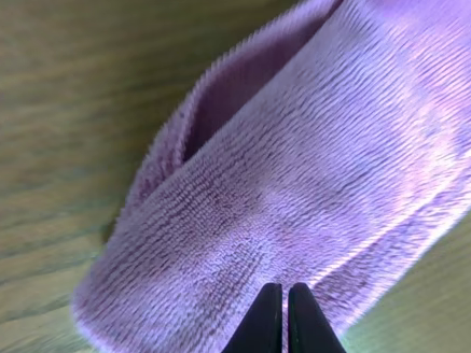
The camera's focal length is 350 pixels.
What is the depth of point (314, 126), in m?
0.133
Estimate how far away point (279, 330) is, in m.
0.072
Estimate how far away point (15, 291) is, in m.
0.129
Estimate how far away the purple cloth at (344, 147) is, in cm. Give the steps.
Physical size ≈ 11.5 cm
Edge pixels: (255, 33), (425, 250)
Apparent size = √((425 - 255)² + (250 - 33)²) = 276 px
Distance = focal length · physical size / apparent size = 350 · 11.5 / 276 = 14.6 cm
